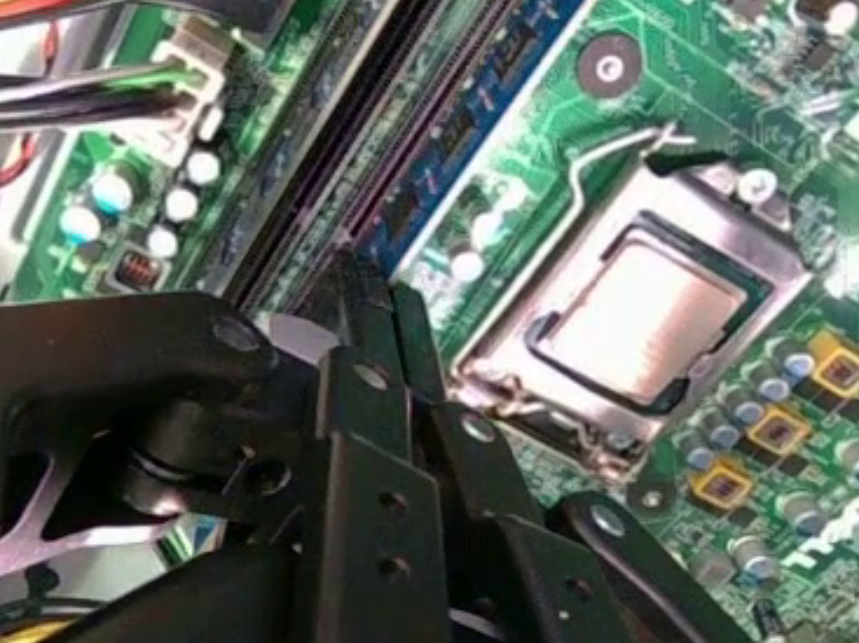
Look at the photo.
Looking from the processor socket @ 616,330 in the image, is the motherboard @ 679,115 up or down?
=> up
which way must the motherboard @ 679,115 travel sideways to end up centred in the photo?
=> left
